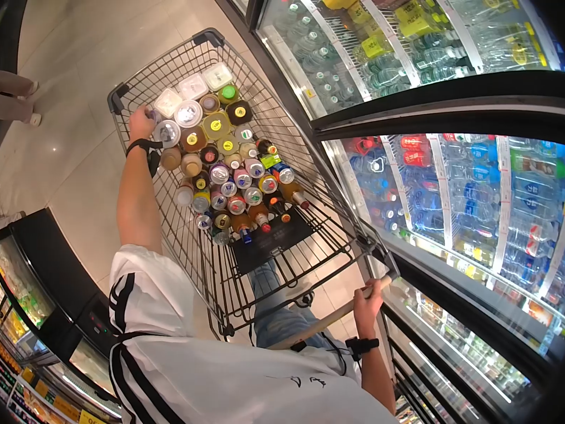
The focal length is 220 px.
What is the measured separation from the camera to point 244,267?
24.83 inches

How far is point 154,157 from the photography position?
42.9cm

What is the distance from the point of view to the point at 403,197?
0.86 m

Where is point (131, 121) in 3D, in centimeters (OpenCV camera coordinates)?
(-37.2, -22.4, 41.0)

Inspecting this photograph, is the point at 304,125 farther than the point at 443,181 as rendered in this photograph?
Yes

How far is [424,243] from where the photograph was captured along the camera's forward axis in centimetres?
88.8

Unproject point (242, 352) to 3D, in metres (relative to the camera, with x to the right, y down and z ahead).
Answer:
(-0.048, 0.182, 0.234)

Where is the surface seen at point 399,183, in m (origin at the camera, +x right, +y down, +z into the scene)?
(0.515, -0.119, 0.844)

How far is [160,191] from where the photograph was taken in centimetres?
53.7

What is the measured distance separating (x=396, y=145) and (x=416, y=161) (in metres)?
0.13

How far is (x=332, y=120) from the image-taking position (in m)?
0.80

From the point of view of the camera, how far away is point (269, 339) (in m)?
0.57

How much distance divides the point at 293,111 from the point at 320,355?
98.4cm

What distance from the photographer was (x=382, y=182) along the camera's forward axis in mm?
937

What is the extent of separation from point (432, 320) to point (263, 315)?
1.31 metres

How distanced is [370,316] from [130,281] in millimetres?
500

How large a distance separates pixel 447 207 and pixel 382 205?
1.475 feet

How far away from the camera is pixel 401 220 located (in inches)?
41.54

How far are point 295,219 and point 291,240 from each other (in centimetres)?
8.2
